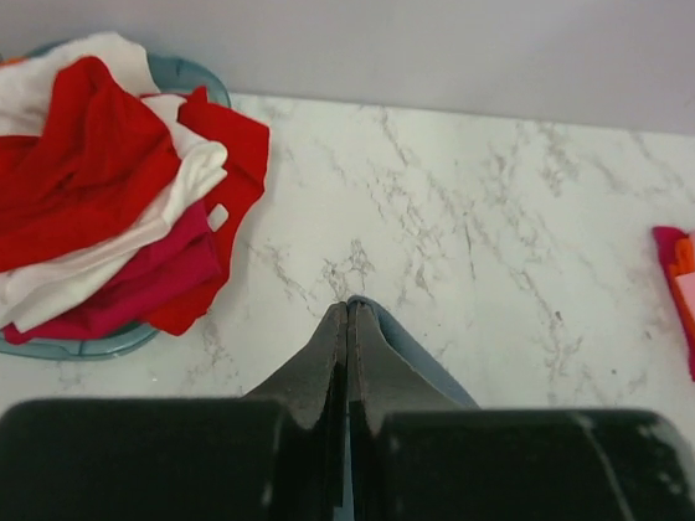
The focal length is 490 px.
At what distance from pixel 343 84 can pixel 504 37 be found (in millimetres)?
220

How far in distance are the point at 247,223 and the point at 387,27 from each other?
0.296m

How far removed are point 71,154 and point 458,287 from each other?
451 mm

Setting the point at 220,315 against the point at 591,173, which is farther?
the point at 591,173

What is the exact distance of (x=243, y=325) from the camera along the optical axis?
55.7 cm

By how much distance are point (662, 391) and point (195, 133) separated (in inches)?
25.58

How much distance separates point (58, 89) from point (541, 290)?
58.8 centimetres

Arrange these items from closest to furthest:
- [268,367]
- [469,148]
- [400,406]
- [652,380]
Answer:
[400,406]
[268,367]
[652,380]
[469,148]

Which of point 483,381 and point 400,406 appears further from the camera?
point 483,381

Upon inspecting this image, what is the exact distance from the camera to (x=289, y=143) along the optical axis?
2.178 ft

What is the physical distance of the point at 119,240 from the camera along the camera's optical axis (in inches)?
17.41

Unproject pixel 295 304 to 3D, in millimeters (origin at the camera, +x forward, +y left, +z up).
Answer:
(577, 61, -52)

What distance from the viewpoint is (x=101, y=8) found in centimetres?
55.3

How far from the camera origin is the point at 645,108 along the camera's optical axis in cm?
73.3

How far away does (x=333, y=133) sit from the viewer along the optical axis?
68.1 cm

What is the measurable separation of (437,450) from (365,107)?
71.7 cm

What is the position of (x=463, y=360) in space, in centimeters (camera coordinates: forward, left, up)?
(58.3, -14.0, -12.0)

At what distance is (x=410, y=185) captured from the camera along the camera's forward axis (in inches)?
26.28

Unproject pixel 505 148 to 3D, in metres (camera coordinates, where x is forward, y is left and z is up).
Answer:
(0.721, -0.237, 0.168)

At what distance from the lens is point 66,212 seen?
0.425 meters

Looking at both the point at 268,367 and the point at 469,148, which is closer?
the point at 268,367

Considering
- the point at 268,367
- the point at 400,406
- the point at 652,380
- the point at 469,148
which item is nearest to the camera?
the point at 400,406

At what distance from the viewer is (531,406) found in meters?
0.574
